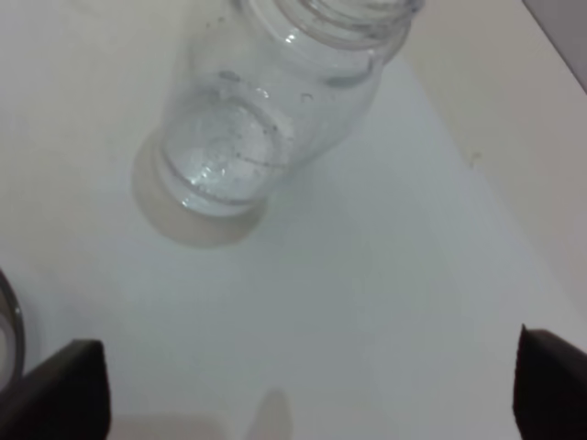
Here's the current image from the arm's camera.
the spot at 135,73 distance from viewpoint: 283 millimeters
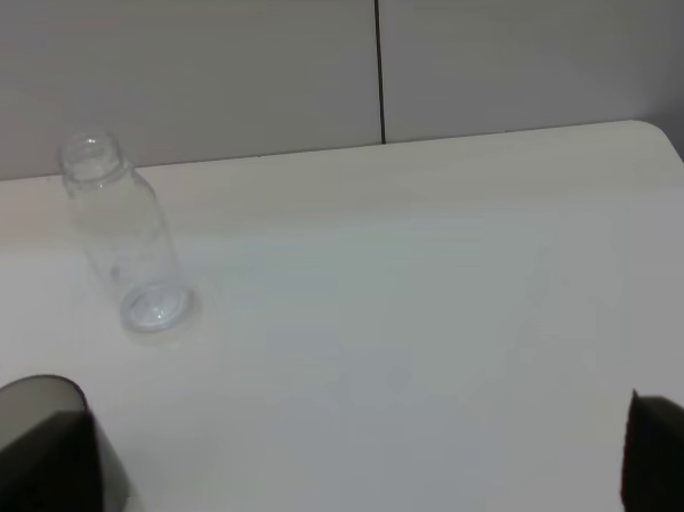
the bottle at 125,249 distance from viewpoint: 510 millimeters
